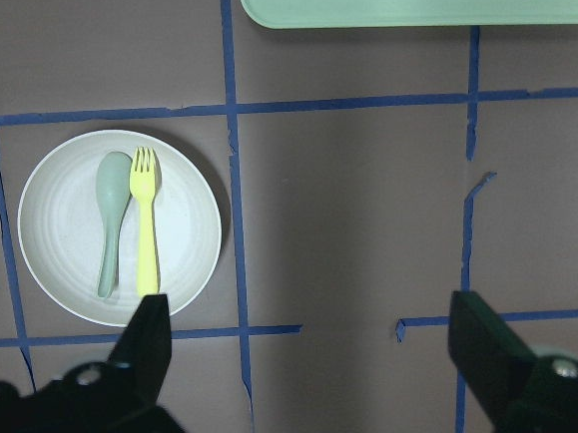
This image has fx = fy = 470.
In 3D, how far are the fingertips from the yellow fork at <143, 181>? 0.337 m.
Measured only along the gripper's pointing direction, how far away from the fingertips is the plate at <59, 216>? 0.311 m.
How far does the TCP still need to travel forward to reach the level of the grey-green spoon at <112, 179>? 0.304 m.
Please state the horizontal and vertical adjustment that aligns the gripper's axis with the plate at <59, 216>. 0.240 m to the left, then 0.052 m down.
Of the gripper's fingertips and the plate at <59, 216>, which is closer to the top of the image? The plate at <59, 216>.
